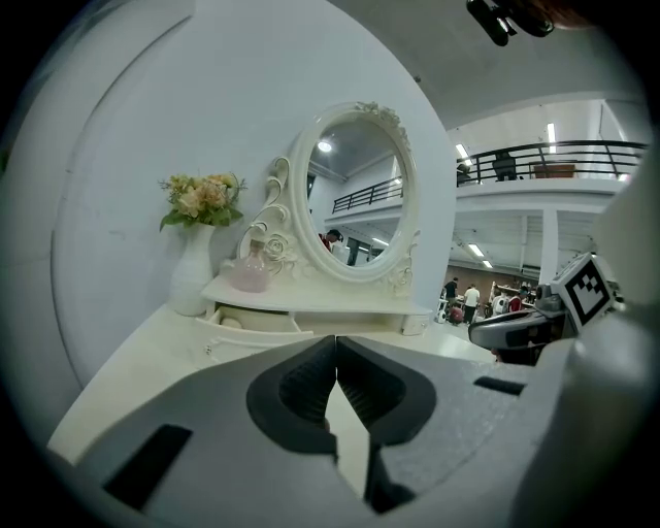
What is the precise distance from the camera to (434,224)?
2.478 feet

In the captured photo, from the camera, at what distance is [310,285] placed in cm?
43.3

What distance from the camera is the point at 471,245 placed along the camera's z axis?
385.6 cm

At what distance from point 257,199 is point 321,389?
16.76 inches

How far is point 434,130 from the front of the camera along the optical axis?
2.358 ft

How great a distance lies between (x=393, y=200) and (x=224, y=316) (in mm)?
673

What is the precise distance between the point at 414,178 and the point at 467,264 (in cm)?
660.5

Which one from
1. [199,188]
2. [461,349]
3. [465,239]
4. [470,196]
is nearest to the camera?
[199,188]

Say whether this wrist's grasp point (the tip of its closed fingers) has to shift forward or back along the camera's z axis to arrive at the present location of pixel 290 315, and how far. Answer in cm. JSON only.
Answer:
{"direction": "forward", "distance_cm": 20.1}

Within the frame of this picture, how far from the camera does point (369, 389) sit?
67 mm

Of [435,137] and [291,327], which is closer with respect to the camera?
[291,327]

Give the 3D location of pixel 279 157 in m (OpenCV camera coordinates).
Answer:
(-0.129, -0.259, 0.333)

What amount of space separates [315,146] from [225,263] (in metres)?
0.41

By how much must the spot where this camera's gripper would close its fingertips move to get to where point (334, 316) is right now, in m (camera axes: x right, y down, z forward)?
(0.000, 0.117, 0.361)

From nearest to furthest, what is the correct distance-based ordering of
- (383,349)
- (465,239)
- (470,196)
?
(383,349) < (470,196) < (465,239)

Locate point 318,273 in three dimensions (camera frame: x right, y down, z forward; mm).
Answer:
(-40, 35, 441)

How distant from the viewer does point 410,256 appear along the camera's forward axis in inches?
24.46

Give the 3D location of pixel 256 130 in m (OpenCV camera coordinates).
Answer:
(-0.212, -0.367, 0.332)

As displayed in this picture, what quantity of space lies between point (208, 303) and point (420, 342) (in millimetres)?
589

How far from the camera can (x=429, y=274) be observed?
2.555ft

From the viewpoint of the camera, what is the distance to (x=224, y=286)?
10.59 inches

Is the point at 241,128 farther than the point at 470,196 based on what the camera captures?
No

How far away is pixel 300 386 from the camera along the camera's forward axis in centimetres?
6.2

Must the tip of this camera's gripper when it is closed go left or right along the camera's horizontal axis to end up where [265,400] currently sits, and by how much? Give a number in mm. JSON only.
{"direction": "left", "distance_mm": 31}

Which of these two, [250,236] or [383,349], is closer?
[383,349]

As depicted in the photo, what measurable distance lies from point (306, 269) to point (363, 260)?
220 mm

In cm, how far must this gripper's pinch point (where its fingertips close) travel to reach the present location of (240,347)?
15.1
